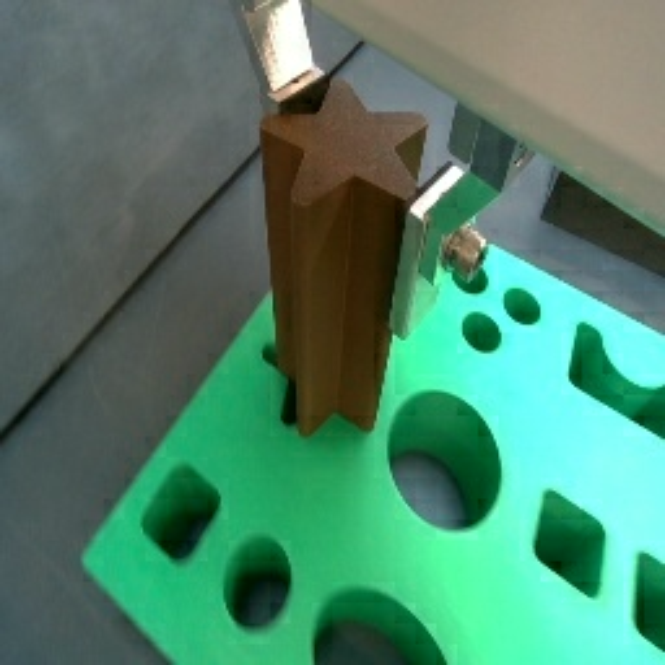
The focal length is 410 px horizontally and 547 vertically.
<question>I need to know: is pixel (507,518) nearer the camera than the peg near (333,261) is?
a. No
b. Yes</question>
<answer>a. No</answer>
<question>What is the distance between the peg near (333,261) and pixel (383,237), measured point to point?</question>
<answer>1.6cm.</answer>
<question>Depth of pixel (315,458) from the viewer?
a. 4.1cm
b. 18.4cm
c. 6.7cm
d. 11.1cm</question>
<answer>b. 18.4cm</answer>
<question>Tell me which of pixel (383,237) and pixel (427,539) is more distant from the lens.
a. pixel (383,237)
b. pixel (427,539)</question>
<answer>b. pixel (427,539)</answer>
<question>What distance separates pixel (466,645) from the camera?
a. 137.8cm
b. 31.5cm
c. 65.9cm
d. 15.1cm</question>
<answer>d. 15.1cm</answer>
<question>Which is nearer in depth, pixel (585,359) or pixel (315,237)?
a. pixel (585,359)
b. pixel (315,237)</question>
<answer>b. pixel (315,237)</answer>
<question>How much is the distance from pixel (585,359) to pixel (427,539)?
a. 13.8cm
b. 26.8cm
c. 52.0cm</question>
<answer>a. 13.8cm</answer>
